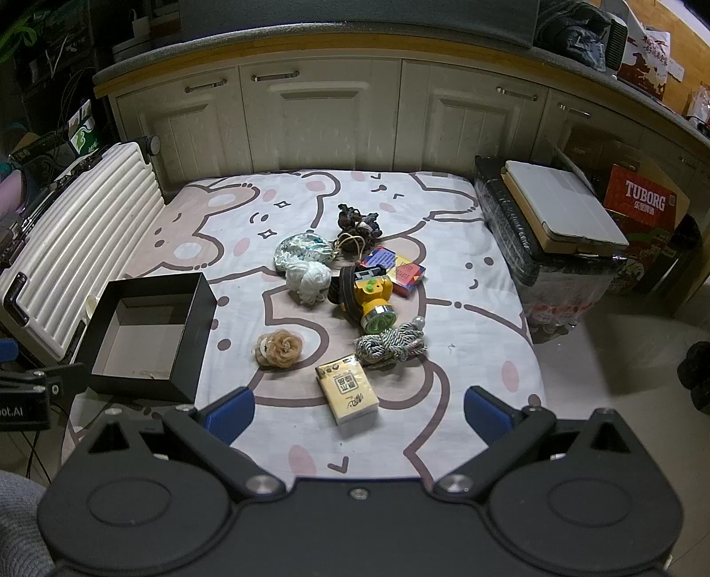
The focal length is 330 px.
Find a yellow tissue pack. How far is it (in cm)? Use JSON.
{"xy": [344, 381], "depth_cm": 38.6}
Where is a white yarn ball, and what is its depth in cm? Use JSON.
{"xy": [306, 279], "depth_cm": 46.5}
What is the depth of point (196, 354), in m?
0.406
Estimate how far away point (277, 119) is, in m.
0.650
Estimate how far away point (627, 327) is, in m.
0.689
